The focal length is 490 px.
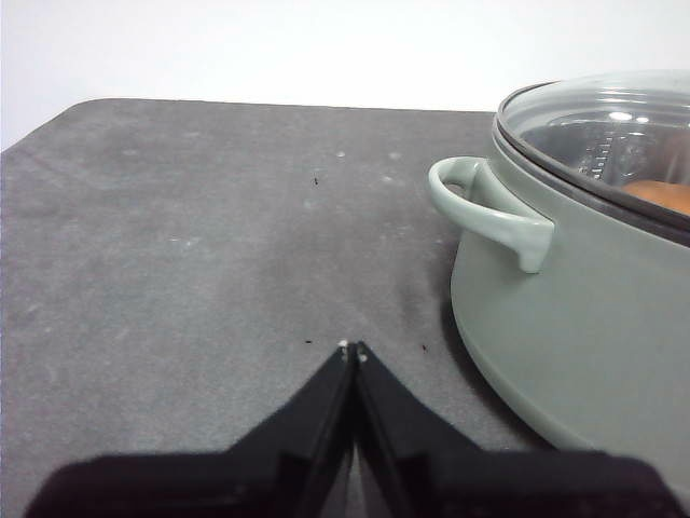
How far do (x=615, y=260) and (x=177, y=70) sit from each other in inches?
27.29

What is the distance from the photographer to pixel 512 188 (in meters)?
0.22

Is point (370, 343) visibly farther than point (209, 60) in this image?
No

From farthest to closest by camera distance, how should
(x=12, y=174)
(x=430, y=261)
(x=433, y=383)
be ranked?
(x=12, y=174) → (x=430, y=261) → (x=433, y=383)

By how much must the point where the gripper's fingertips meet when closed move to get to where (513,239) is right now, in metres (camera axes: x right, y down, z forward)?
(0.067, -0.035, 0.071)

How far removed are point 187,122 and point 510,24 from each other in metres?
0.47

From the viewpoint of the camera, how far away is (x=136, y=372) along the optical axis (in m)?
0.28

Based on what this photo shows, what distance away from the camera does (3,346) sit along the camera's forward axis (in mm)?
291

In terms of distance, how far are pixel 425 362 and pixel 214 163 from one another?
355mm

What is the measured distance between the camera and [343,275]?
0.37m

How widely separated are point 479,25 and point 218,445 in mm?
667

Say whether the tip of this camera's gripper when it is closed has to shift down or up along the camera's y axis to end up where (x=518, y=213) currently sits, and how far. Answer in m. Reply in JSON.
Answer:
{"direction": "up", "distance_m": 0.047}

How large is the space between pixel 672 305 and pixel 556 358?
0.06m

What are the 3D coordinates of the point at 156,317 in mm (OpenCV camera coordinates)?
(-127, 38, 319)

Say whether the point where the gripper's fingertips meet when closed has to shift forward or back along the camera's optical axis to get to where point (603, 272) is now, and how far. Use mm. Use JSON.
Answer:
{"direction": "forward", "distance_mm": 54}

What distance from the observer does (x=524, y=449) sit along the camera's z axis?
0.805ft

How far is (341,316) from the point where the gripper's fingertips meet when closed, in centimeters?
19.6

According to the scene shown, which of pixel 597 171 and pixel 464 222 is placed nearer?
pixel 464 222

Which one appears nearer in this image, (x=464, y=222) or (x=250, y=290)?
(x=464, y=222)

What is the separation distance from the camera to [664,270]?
170 mm

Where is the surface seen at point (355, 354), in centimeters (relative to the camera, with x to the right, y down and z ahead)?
(0.1, 2.4, 12.1)

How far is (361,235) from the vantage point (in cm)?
42.0

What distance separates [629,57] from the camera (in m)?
0.73

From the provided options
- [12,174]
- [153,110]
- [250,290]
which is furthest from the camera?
[153,110]

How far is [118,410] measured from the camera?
0.26 metres

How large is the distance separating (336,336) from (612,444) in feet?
0.53

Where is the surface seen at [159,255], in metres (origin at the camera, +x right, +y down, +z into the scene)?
(-0.150, -0.003, 0.381)
